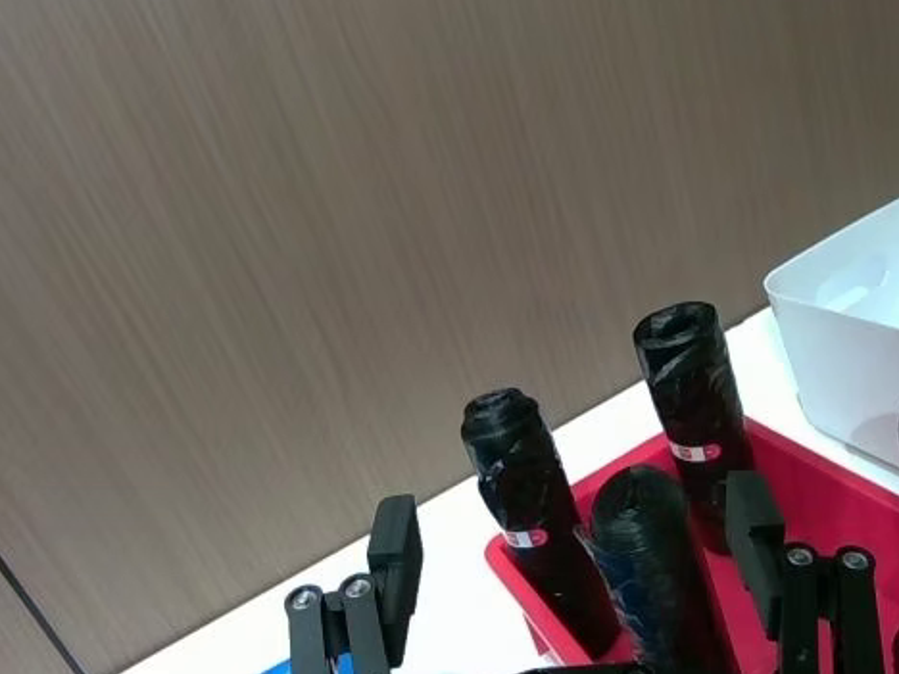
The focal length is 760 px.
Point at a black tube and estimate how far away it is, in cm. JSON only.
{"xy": [523, 482], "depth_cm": 36.6}
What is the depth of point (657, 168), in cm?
64.8
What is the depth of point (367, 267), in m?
0.55
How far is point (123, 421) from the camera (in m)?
0.49
